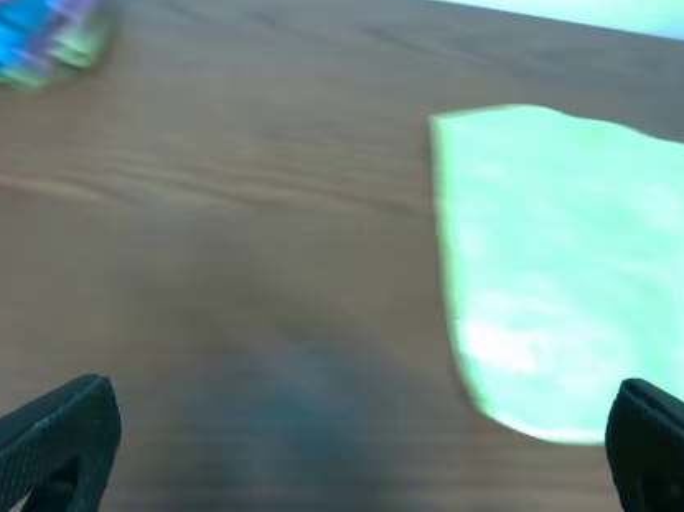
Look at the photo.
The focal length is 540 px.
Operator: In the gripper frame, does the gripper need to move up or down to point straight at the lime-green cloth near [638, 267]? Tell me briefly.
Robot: You'd move down.
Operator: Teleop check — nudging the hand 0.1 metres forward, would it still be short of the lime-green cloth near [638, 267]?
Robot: Yes
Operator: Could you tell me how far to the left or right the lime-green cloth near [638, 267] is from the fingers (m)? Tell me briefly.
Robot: Around 0.191 metres to the right.
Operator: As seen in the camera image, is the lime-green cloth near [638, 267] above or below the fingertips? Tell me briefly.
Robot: The lime-green cloth near [638, 267] appears above the fingertips in the camera image.
